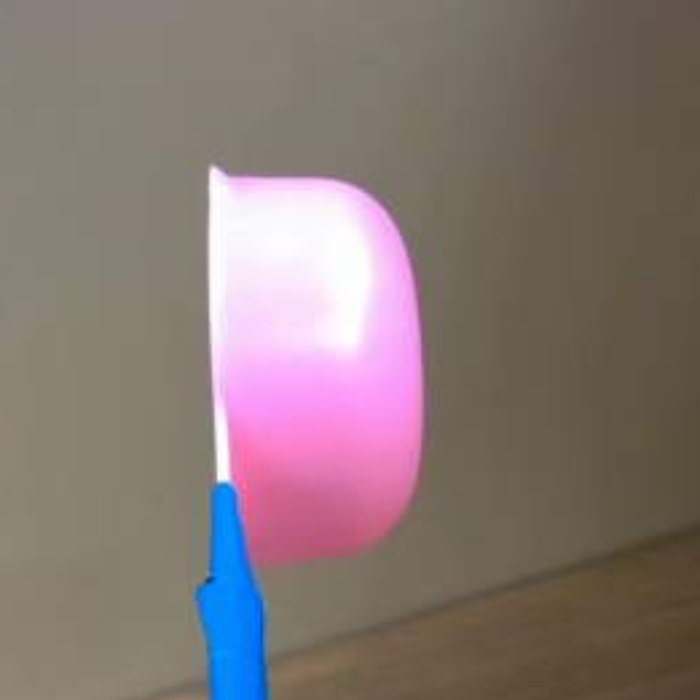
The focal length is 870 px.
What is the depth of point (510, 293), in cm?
52.5
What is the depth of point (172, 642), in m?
0.62
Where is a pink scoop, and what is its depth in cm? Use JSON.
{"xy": [315, 315], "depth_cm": 12.7}
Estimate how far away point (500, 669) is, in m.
0.58
